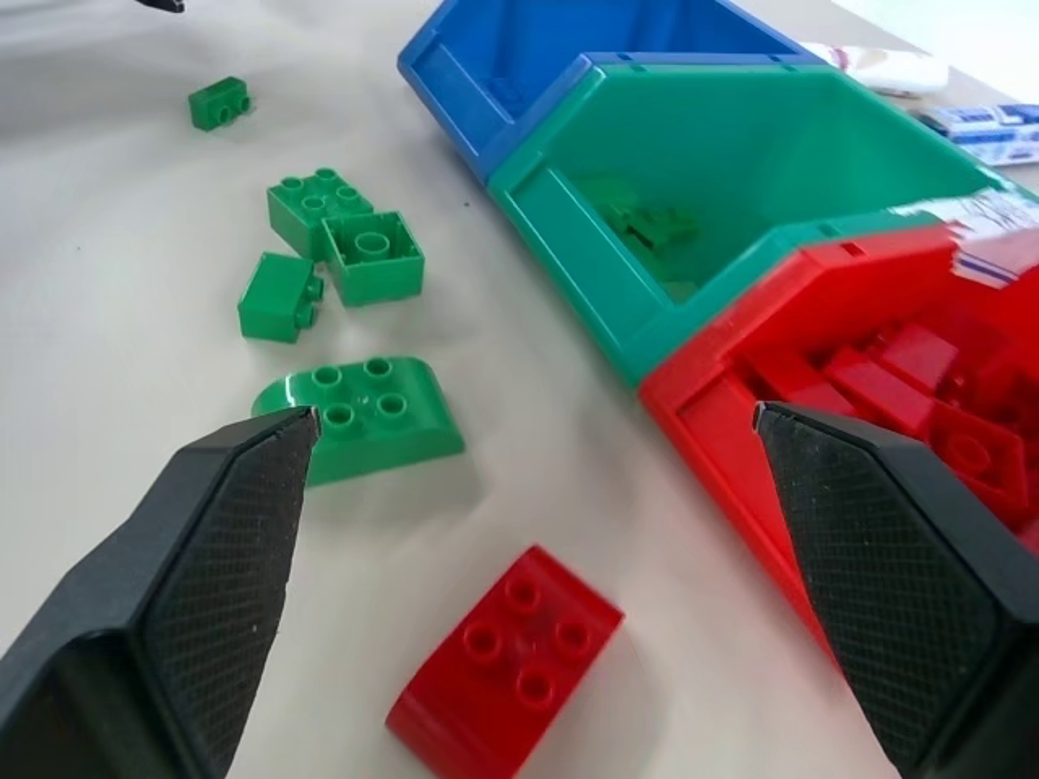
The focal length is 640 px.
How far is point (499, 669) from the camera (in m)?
0.148
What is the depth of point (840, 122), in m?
0.293
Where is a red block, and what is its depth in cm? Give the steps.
Pixel: (505, 661)
Opposite edges: (451, 632), (558, 715)
Size in pixels = sqrt((558 - 451)**2 + (715 - 632)**2) = 135 px
Real size ~ 3.0 cm
Depth = focal length * real size / size in pixels = 640 * 3.0 / 135 = 14.2 cm
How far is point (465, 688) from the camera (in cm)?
14.4
